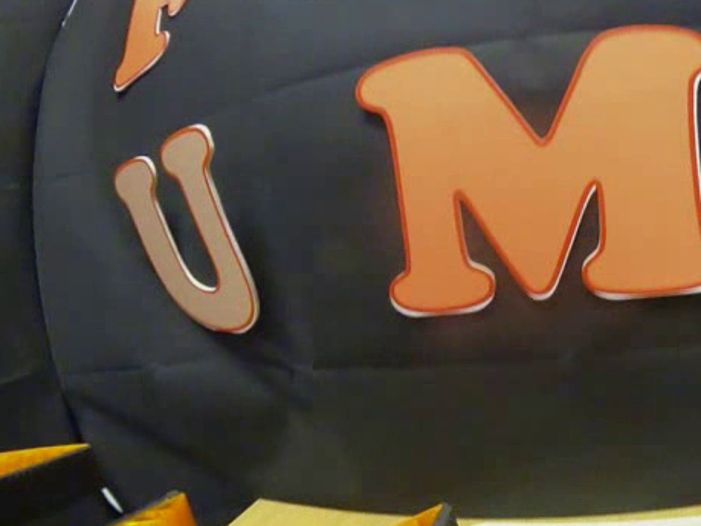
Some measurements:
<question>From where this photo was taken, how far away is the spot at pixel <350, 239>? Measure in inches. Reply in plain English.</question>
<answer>In this image, the depth of the spot at pixel <350, 239> is roughly 21.6 inches.</answer>
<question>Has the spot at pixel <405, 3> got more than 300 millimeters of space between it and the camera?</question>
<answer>Yes</answer>
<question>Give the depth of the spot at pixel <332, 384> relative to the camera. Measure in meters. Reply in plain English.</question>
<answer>Relative to the camera, the spot at pixel <332, 384> sits at a depth of 0.623 meters.</answer>
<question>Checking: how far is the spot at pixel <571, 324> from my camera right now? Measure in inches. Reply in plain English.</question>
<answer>The z-distance from the camera to the spot at pixel <571, 324> is 18.2 inches.</answer>
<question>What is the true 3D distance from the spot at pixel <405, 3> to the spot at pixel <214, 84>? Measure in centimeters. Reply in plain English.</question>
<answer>Taking depth into account, the spot at pixel <405, 3> and the spot at pixel <214, 84> are 27.5 centimeters apart.</answer>
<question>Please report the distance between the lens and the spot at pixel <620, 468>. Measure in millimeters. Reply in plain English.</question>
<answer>Looking through the camera, the spot at pixel <620, 468> is about 485 millimeters away.</answer>
